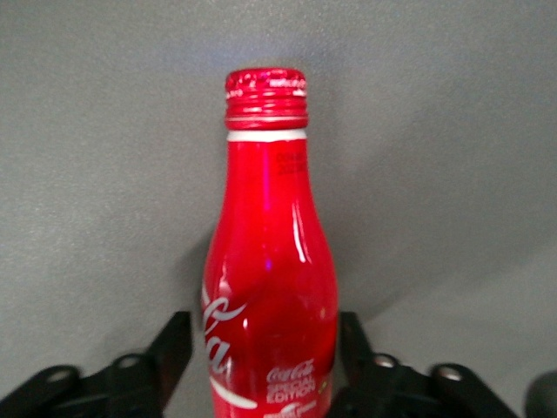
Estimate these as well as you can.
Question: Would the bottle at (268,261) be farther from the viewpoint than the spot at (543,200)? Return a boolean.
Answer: False

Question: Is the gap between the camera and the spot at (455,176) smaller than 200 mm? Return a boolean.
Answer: True

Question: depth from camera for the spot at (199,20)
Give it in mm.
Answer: 127 mm, roughly.

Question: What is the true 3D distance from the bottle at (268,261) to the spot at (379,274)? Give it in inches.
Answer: They're about 2.8 in apart.

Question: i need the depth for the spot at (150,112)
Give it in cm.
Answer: The camera is 13.3 cm from the spot at (150,112).

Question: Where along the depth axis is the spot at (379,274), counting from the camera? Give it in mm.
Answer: Its depth is about 157 mm.

